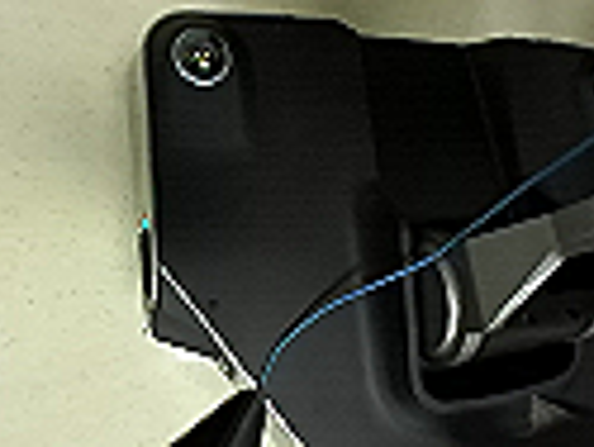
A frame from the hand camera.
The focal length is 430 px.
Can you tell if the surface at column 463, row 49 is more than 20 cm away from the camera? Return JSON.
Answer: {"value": true}
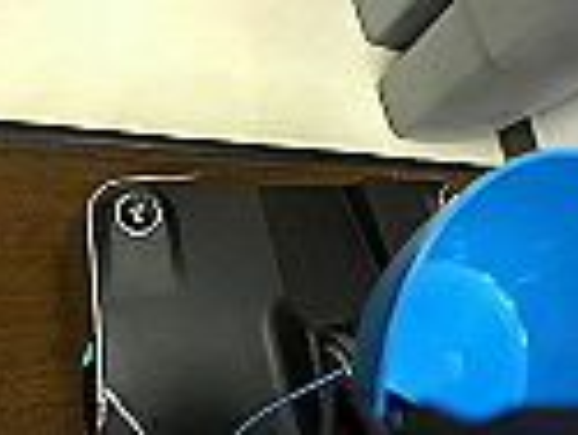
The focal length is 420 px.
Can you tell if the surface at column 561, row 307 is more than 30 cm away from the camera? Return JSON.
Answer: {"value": false}
